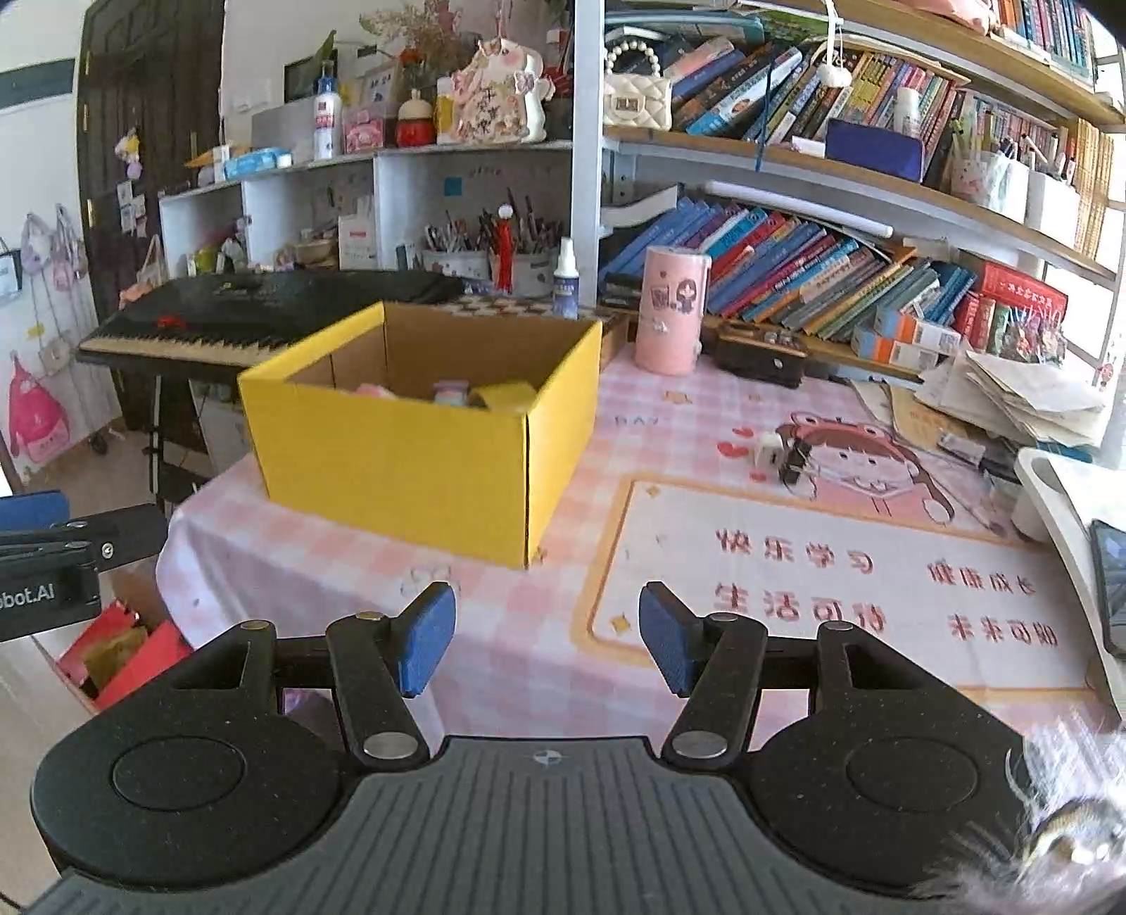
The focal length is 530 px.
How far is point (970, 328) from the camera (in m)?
0.628
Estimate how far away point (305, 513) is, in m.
0.395
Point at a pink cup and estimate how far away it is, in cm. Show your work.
Pixel: (674, 284)
Opposite edges: (639, 307), (702, 315)
Apparent span = √((702 - 639)² + (315 - 307)²) = 64 px
True span ≈ 8.0 cm
Depth = focal length × true span / apparent span = 530 × 8.0 / 64 = 66.2 cm
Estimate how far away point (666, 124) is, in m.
0.616
